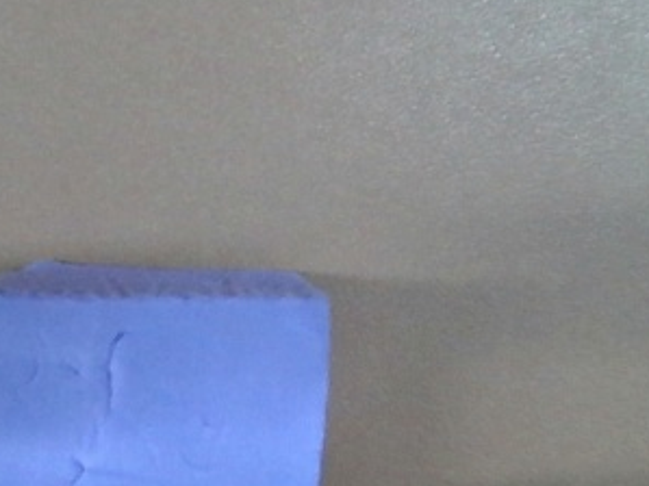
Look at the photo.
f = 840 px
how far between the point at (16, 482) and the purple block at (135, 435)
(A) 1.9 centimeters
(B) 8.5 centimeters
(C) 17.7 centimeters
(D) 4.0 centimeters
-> (A)
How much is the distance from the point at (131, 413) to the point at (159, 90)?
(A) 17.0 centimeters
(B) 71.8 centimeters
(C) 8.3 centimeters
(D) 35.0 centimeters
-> (C)
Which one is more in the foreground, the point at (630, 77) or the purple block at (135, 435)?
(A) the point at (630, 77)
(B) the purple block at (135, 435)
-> (B)
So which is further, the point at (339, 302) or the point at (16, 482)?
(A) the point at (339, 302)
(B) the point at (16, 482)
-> (A)
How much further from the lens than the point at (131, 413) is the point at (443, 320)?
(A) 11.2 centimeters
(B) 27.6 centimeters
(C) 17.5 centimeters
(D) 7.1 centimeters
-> (D)
